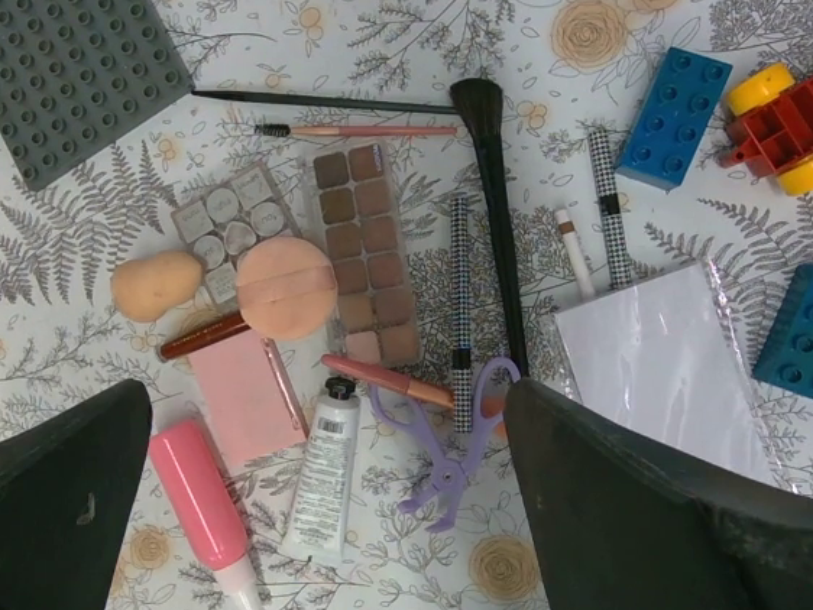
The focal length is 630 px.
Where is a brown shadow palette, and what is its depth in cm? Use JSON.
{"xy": [372, 256], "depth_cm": 36.1}
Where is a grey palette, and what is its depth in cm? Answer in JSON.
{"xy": [229, 223], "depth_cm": 37.3}
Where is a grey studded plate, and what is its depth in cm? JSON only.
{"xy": [71, 65], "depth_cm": 39.2}
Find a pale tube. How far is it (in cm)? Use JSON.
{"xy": [324, 469], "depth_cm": 36.1}
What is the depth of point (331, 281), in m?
0.349
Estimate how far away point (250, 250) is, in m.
0.360
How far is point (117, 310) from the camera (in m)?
0.401
